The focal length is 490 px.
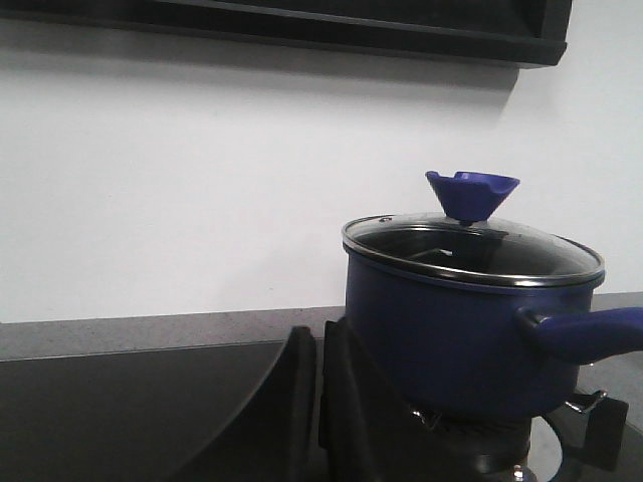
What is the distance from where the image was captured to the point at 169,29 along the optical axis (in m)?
0.459

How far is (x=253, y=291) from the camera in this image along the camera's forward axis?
588mm

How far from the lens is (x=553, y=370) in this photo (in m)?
0.278

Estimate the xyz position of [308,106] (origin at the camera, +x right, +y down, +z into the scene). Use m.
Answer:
(-0.015, -0.130, 0.563)

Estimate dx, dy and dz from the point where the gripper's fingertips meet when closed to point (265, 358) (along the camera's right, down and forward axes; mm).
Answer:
(-54, 99, 360)

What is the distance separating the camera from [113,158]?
1.692 ft

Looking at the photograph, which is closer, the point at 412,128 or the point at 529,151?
the point at 412,128

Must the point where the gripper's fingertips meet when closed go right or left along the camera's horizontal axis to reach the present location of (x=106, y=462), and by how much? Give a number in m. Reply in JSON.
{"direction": "left", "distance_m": 0.142}

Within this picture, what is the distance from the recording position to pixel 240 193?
1.835 ft

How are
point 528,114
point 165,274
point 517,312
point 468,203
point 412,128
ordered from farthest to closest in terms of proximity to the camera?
1. point 528,114
2. point 412,128
3. point 165,274
4. point 468,203
5. point 517,312

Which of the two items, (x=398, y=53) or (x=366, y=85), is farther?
(x=366, y=85)

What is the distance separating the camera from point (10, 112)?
0.484 metres

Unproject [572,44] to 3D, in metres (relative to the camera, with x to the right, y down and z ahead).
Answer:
(0.319, -0.225, 0.638)

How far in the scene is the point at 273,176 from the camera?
0.566 metres

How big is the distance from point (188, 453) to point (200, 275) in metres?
0.247

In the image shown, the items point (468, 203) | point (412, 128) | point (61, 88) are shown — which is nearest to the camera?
point (468, 203)

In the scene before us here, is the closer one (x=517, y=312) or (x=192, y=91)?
(x=517, y=312)

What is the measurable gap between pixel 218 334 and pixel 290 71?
0.974ft

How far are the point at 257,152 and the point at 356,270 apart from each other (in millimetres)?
275

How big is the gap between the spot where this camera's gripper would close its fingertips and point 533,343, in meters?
0.184

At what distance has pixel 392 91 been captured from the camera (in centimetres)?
58.7

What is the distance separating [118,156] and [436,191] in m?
0.346

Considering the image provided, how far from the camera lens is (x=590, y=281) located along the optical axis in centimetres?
27.8

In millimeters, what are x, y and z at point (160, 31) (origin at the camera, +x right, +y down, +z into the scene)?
(-151, -177, 465)

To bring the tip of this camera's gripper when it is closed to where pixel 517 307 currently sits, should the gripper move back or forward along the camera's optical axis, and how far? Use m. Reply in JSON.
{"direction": "forward", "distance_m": 0.148}

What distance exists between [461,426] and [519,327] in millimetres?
89

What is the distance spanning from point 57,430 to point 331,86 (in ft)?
1.374
